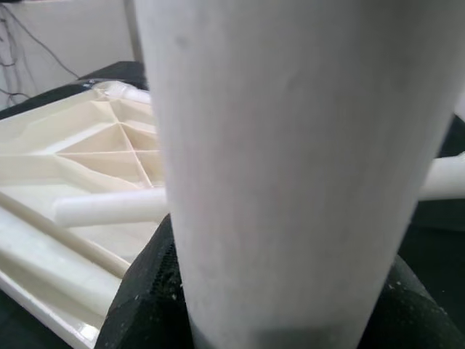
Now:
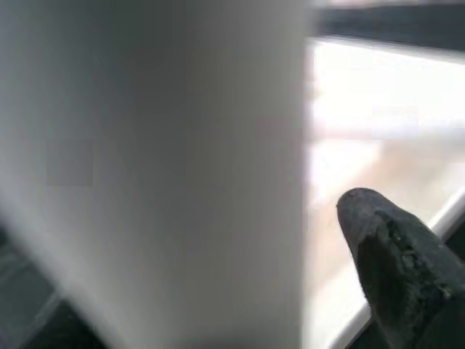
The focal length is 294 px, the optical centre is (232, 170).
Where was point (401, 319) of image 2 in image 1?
on the gripper
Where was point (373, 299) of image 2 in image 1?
on the gripper
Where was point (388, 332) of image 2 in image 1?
on the gripper
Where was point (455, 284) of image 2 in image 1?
on the gripper
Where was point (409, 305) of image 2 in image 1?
on the gripper
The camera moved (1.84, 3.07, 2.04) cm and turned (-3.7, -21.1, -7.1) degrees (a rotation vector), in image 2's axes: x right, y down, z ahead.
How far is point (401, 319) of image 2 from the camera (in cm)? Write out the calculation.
Same point in image 1: it moves with the camera, so can't triangulate
Estimated depth: about 6.3 cm
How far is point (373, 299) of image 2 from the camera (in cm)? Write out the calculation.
Same point in image 1: it moves with the camera, so can't triangulate
Estimated depth: about 7.0 cm
